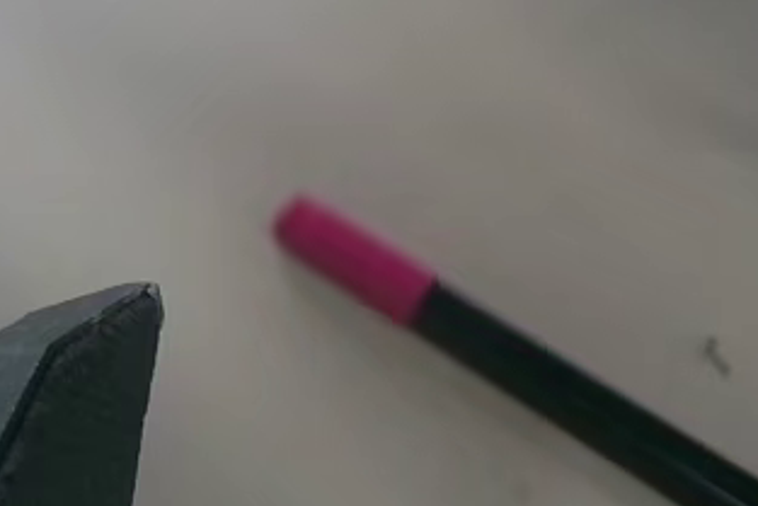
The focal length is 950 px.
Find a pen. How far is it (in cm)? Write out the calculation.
Location: (553, 391)
Edges: (536, 412), (569, 362)
Size in pixels = √((569 - 536)² + (412 - 362)²) = 60 px
Actual size ≈ 1.1 cm
Depth = focal length × actual size / size in pixels = 950 × 1.1 / 60 = 17.4 cm
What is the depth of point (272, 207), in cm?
18.4
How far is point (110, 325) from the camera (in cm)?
8.4
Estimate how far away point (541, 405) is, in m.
0.166
